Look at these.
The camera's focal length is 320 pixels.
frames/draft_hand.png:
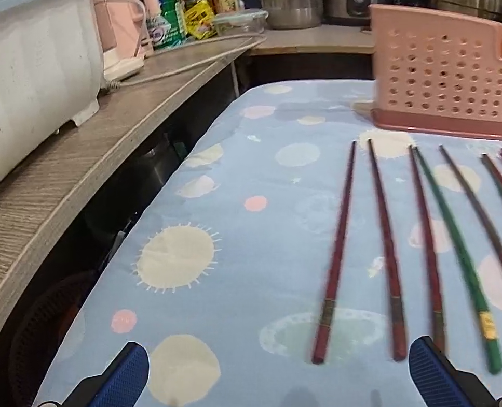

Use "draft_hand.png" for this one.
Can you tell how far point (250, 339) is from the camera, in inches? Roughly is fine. The camera is 7 inches from point (250, 339).
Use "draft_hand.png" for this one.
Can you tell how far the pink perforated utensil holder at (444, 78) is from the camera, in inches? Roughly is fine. About 11 inches.
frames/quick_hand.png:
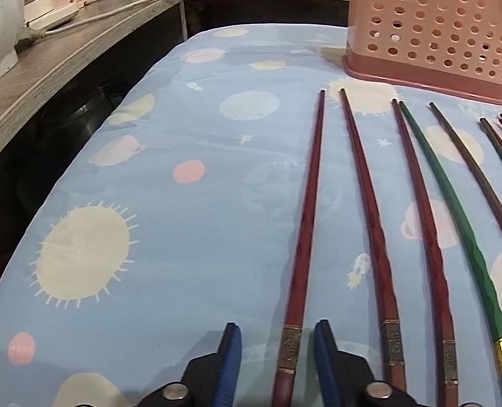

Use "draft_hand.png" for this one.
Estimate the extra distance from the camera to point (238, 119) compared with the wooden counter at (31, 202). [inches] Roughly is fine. Depth difference is 8 inches.
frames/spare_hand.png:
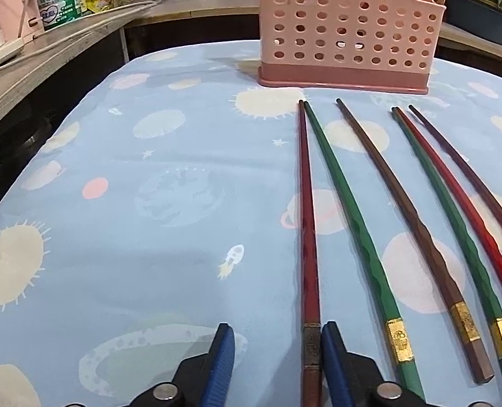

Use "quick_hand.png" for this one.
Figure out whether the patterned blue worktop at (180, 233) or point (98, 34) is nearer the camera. The patterned blue worktop at (180, 233), I think.
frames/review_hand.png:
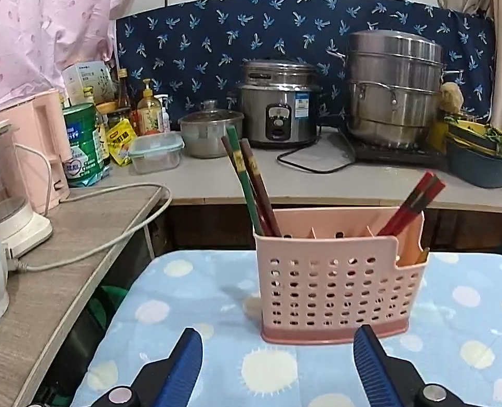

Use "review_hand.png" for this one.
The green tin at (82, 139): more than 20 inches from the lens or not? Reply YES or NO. YES
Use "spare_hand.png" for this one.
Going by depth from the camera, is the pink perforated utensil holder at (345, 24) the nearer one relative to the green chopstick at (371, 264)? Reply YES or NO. NO
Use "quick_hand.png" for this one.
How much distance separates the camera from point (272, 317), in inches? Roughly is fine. Depth: 5 inches.
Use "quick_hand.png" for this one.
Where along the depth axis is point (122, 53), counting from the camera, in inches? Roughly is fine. That's 19 inches.
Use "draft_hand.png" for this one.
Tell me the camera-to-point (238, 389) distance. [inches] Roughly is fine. The camera is 6 inches from point (238, 389).
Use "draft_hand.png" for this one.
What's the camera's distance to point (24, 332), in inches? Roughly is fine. 16 inches or so.
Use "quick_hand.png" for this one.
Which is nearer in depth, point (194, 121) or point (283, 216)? The closer one is point (283, 216).
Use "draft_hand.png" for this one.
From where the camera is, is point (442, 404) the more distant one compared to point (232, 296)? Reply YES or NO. NO
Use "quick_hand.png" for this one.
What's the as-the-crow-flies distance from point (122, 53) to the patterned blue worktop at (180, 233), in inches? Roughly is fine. About 18 inches, straight-line.
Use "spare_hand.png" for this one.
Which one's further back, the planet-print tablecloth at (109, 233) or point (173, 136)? It's point (173, 136).
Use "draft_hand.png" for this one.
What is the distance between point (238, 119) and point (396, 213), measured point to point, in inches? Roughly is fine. Around 10 inches.
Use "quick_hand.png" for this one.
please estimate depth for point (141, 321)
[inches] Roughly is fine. Somewhere near 5 inches.
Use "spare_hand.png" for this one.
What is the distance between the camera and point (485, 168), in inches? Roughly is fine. Estimated at 8 inches.
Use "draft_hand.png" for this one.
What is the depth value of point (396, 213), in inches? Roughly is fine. Roughly 9 inches.
